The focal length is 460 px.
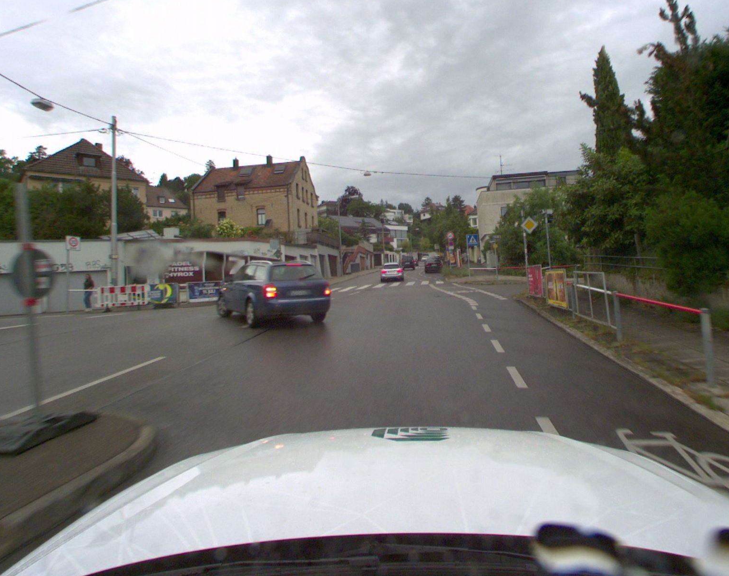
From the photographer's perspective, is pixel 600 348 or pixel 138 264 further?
pixel 138 264

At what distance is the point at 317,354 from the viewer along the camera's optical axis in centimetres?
738

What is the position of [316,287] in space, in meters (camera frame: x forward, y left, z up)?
(9.95, 0.96, 0.02)

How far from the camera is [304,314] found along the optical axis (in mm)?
9862

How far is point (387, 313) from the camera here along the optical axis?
12.1m

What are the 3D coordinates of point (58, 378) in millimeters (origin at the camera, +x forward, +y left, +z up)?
(6536, 3954, -1148)

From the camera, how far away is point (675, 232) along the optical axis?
7543mm

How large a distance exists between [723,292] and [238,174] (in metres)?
55.7

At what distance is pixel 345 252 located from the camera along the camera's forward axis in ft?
209

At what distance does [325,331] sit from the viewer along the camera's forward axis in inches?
376

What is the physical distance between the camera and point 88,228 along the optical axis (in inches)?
1116

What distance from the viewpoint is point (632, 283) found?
11.1 meters

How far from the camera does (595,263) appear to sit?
1435 cm

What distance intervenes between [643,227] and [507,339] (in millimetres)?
3318

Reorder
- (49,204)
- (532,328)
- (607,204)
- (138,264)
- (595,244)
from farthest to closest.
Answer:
(49,204) → (138,264) → (595,244) → (607,204) → (532,328)

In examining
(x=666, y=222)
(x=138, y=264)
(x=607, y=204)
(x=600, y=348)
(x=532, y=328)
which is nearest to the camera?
(x=600, y=348)

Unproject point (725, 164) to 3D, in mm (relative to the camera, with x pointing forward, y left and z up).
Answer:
(8797, -7498, 2512)

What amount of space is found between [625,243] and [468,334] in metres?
6.21

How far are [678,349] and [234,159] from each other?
5829 cm

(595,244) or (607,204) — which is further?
(595,244)

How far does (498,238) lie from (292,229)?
29.0 metres

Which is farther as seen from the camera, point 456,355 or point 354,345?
point 354,345

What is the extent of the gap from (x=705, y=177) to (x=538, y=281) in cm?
556
